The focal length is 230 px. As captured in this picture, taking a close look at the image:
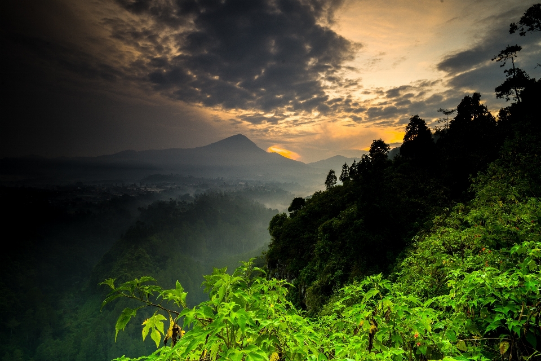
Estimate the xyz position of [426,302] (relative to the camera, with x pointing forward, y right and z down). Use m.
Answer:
(2.51, 1.74, 1.35)

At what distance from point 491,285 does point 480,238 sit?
4.11 metres

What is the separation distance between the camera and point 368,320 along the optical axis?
243cm

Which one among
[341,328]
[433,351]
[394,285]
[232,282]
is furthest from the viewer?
[394,285]

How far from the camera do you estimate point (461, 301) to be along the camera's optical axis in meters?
2.53

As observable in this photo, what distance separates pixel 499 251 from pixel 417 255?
3024 millimetres

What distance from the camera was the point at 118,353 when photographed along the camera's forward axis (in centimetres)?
6681

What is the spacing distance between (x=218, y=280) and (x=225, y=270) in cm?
39

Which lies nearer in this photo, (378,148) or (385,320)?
(385,320)

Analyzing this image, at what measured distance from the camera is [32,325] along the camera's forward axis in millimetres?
71750

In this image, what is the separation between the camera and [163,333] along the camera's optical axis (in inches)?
71.9

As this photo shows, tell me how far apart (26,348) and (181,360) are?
108 meters

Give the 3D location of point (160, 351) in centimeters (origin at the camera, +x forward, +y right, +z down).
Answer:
(194, -94, 147)

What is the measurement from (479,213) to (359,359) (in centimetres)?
793

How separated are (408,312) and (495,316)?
0.86 metres

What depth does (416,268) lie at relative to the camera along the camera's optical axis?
6711 millimetres

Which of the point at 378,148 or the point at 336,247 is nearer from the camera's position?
the point at 336,247

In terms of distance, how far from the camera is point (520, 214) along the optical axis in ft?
18.0

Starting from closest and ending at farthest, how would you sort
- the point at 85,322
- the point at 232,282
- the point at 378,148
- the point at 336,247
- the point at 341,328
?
the point at 232,282 → the point at 341,328 → the point at 336,247 → the point at 378,148 → the point at 85,322

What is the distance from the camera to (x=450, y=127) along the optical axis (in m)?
24.9

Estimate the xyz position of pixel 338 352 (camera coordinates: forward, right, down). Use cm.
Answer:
(187, 56, 142)

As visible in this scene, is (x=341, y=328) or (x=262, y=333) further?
(x=341, y=328)

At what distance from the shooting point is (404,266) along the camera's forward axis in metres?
7.93
